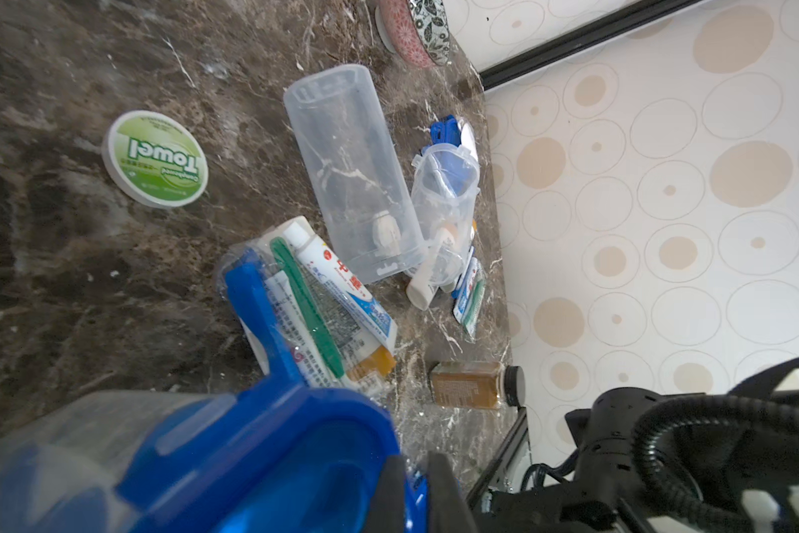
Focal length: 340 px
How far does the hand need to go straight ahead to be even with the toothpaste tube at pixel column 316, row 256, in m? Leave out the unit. 0.128
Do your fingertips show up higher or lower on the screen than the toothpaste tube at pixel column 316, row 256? lower
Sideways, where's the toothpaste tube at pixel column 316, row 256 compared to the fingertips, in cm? left by 5.9
